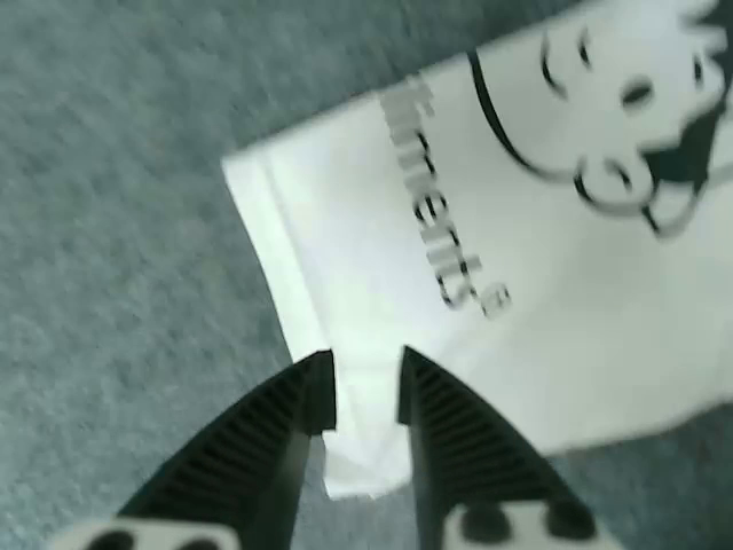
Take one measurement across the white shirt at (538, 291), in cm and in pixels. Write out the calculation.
True span ≈ 15.9 cm
Edge pixels: (461, 55), (588, 445)
Apparent span = sqrt((588 - 461)^2 + (445 - 55)^2) = 410 px
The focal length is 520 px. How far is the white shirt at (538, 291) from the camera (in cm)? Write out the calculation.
Distance = focal length * true span / apparent span = 520 * 15.9 / 410 = 20.2 cm
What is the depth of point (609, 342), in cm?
19.9
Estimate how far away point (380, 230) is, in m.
0.209
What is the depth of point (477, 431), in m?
0.100
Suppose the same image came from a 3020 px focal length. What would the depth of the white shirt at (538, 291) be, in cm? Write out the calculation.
Distance = focal length * true span / apparent span = 3020 * 15.9 / 410 = 117.1 cm
